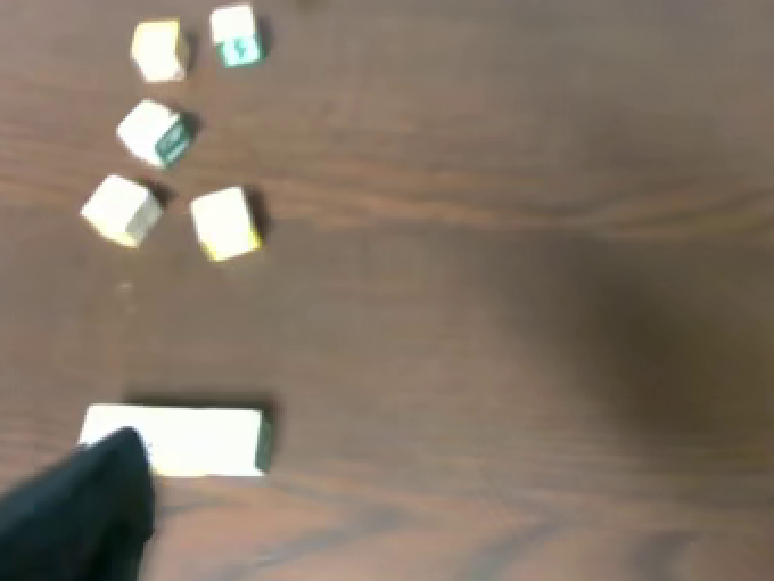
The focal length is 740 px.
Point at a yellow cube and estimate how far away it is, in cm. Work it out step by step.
Position in the image: (221, 210)
Endpoints: (214, 192), (234, 255)
Apparent size = sqrt((234 - 214)^2 + (255 - 192)^2) = 66 px
Actual size: about 4.2 cm
Depth = focal length * actual size / apparent size = 740 * 4.2 / 66 = 47.1 cm
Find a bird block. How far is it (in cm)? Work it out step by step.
Position in the image: (124, 210)
Endpoints: (97, 192), (148, 229)
Apparent size = sqrt((148 - 97)^2 + (229 - 192)^2) = 63 px
Actual size: about 3.9 cm
Depth = focal length * actual size / apparent size = 740 * 3.9 / 63 = 45.8 cm
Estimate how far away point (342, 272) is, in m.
0.477
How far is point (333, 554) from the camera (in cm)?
39.5
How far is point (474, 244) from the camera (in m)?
0.486
